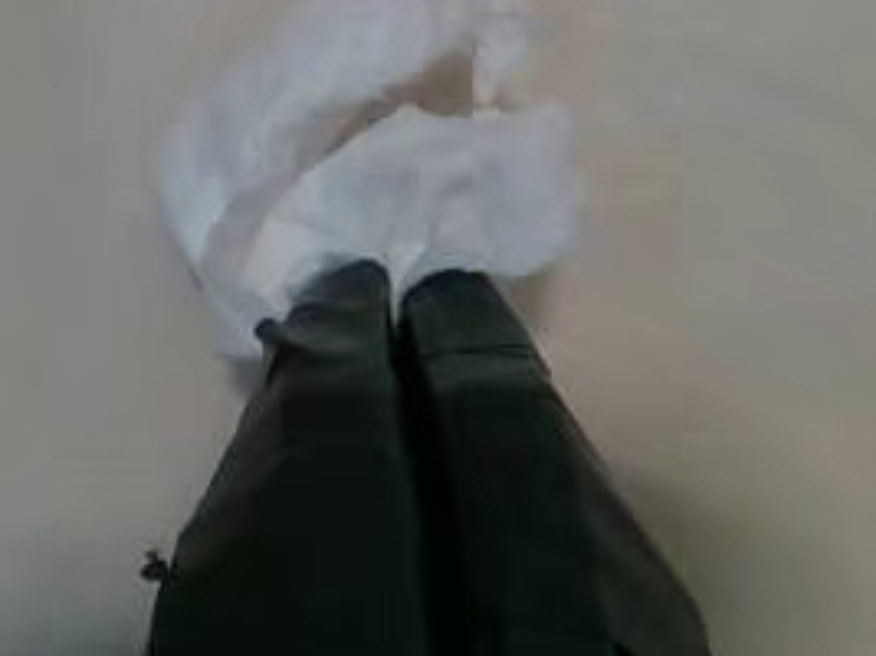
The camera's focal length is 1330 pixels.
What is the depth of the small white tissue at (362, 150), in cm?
11.3
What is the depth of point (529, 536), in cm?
6.8
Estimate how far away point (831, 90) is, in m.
0.125
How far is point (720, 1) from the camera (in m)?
0.130
